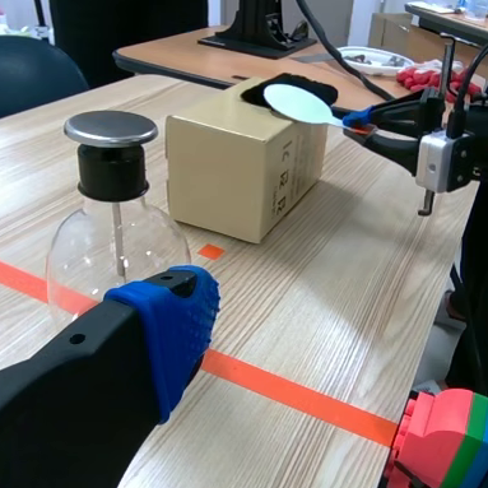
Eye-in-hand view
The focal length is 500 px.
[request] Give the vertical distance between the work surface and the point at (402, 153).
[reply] around 9.5 centimetres
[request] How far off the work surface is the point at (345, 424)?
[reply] around 0.0 centimetres
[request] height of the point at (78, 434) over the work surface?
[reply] around 19.2 centimetres
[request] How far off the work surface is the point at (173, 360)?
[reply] around 18.4 centimetres
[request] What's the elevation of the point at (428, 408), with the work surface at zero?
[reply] around 3.5 centimetres
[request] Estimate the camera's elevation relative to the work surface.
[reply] around 26.6 centimetres
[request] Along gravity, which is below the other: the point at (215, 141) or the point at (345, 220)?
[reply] the point at (345, 220)
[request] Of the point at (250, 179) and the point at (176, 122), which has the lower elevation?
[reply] the point at (250, 179)
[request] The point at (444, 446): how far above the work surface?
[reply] around 3.5 centimetres
